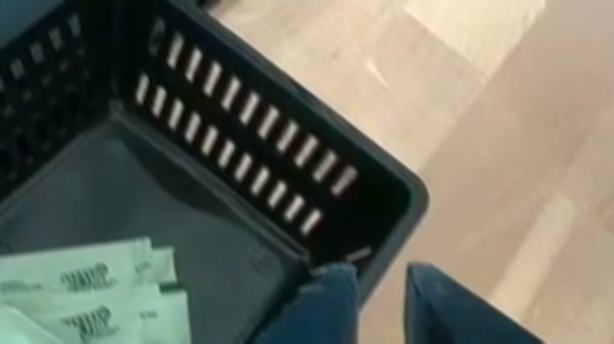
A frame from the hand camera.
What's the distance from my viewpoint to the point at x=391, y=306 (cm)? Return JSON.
{"estimate_cm": 21.9}
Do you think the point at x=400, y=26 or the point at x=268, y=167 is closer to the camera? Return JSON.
{"estimate": "point at x=268, y=167"}
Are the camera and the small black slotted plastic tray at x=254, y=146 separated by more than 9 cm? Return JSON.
{"estimate": true}
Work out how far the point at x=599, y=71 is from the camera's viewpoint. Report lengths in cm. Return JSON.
{"estimate_cm": 29.6}
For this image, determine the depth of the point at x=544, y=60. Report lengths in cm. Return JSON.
{"estimate_cm": 28.8}
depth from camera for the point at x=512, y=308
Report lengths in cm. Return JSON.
{"estimate_cm": 23.2}
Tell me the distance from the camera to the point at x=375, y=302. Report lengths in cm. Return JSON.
{"estimate_cm": 21.8}
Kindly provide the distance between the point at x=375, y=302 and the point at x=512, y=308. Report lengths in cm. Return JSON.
{"estimate_cm": 5.2}
